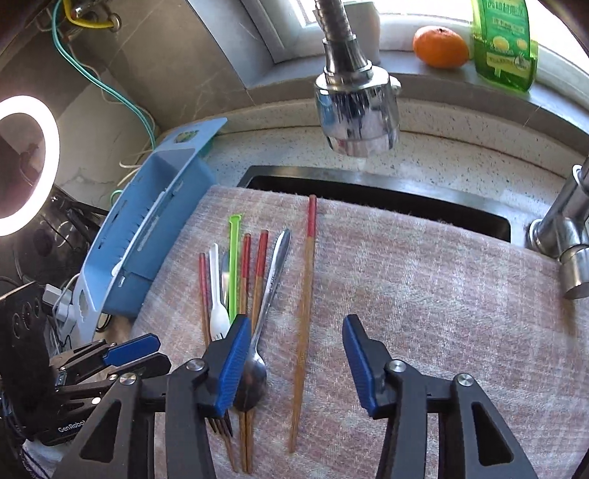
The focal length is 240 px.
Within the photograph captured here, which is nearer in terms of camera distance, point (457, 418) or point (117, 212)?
point (457, 418)

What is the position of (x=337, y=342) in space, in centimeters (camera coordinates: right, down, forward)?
(3.0, 7.3, 15.5)

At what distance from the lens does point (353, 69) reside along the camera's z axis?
98 mm

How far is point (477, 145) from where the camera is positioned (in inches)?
8.96

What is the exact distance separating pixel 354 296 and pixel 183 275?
0.188 metres

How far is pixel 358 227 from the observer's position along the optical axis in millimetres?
194

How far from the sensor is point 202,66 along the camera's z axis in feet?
1.022

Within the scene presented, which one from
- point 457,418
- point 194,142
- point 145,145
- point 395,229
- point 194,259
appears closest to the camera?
point 457,418

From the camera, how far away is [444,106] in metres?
0.217

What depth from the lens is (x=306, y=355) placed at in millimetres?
158

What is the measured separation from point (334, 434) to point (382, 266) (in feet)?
0.425

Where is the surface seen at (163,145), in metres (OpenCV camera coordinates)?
(-0.236, -0.175, 0.361)

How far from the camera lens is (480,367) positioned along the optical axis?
104 millimetres

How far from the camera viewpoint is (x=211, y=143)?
0.458m

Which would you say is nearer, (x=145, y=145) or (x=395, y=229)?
(x=395, y=229)

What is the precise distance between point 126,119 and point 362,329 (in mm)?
678

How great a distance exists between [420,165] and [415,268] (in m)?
0.152

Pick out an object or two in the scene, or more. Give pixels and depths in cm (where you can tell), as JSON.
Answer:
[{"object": "lone chopstick", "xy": [306, 299], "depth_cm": 17.5}, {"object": "ring light", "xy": [14, 165]}, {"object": "green soap bottle", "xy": [503, 37]}, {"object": "metal fork", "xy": [220, 422]}]
